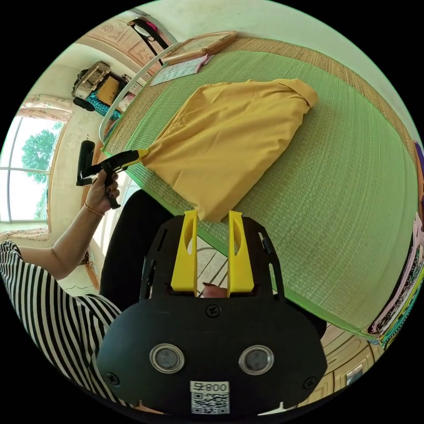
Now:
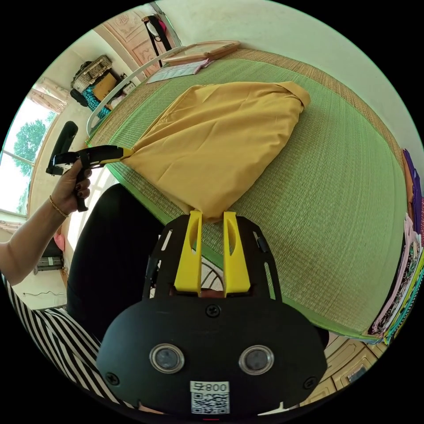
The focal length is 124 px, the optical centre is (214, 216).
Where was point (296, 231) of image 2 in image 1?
[294, 230]
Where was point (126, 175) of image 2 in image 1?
[147, 182]
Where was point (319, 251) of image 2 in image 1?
[316, 248]
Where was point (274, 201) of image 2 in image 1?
[275, 203]
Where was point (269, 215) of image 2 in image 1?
[270, 216]
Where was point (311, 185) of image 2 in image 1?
[311, 187]
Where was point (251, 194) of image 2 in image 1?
[256, 198]
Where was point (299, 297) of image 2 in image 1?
[296, 286]
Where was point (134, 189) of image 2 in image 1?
[156, 195]
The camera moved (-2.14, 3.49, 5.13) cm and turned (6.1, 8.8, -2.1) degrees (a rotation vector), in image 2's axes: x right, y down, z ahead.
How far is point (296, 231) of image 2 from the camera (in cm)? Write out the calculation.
In image 1: (294, 230)
Lens distortion: too large to triangulate
Depth by eye ≈ 21.2 cm
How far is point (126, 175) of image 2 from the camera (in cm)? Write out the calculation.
In image 1: (147, 182)
Lens distortion: too large to triangulate
Depth by eye ≈ 30.7 cm
